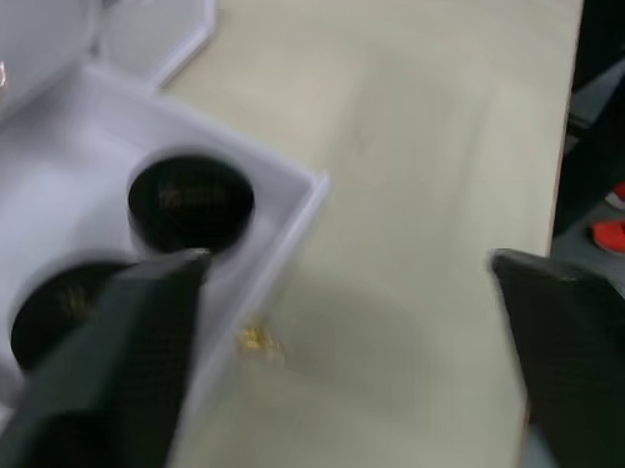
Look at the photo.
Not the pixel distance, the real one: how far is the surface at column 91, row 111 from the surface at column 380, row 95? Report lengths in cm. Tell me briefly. About 18.5 cm, straight-line.
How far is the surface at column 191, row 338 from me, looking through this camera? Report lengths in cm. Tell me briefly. Looks like 8.5 cm.
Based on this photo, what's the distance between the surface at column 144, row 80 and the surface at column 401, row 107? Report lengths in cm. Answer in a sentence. The distance is about 16.5 cm.
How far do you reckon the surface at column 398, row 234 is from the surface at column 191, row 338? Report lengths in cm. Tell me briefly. Approximately 18.9 cm.
